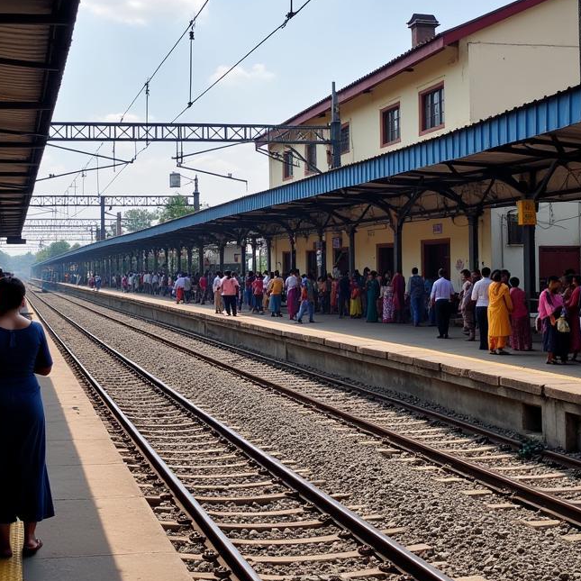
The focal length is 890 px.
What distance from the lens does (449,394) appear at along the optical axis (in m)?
12.3

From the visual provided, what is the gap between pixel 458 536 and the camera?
250 inches

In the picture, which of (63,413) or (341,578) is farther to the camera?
(63,413)

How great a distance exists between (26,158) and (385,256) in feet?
39.4

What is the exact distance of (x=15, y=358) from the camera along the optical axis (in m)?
4.72

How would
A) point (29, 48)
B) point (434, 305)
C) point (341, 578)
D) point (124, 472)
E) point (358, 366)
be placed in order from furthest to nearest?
1. point (434, 305)
2. point (358, 366)
3. point (29, 48)
4. point (124, 472)
5. point (341, 578)

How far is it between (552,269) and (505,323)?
1055 centimetres

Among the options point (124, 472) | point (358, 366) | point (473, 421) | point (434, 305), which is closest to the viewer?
point (124, 472)

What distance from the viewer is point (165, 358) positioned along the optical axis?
19.2 metres

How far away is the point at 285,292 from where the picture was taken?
103 ft

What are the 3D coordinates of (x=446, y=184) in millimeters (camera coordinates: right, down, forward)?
(3249, -2226, 18850)

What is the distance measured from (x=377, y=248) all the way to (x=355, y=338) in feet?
32.6

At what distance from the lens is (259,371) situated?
16771 mm

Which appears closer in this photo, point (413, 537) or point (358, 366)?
point (413, 537)

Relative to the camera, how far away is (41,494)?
4933 mm

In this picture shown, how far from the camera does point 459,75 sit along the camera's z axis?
23120 mm

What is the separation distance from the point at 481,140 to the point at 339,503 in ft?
29.4

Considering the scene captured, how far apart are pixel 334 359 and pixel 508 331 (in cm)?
363

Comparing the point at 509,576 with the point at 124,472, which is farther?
the point at 124,472

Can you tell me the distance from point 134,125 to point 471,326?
578 inches

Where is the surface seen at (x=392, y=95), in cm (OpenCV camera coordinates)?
(303, -582, 2678)

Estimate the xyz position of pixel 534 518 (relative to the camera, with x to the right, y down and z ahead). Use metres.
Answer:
(1.87, 1.75, 7.00)

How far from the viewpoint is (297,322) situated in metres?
23.3
